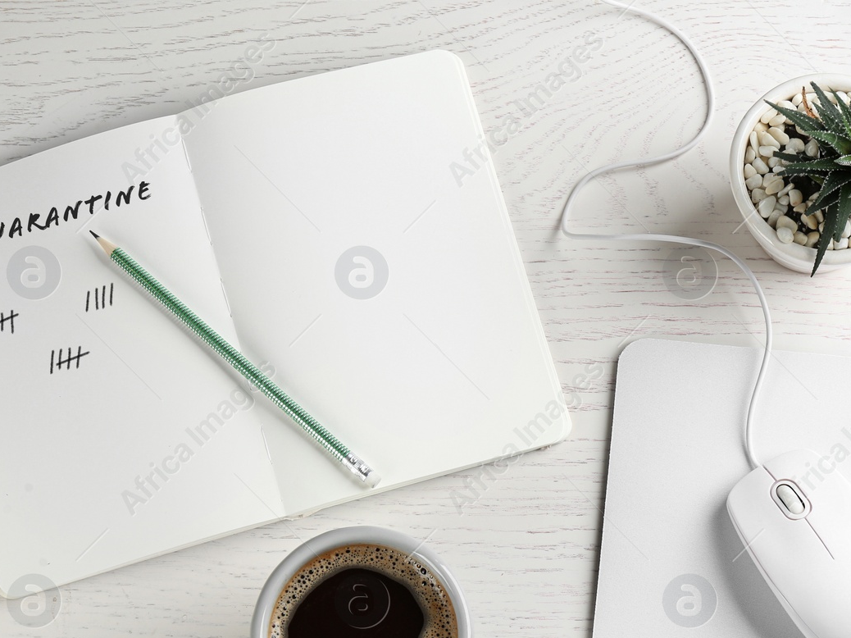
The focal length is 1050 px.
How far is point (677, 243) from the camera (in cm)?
52.1
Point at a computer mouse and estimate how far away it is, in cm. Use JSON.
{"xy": [825, 558], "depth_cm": 46.9}
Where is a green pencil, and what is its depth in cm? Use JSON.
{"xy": [239, 362], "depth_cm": 50.4}
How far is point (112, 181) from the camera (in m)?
0.521
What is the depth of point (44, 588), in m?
0.504
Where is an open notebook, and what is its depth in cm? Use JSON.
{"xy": [274, 277], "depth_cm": 51.3}
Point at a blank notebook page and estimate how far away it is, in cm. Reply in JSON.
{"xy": [414, 280], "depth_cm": 51.3}
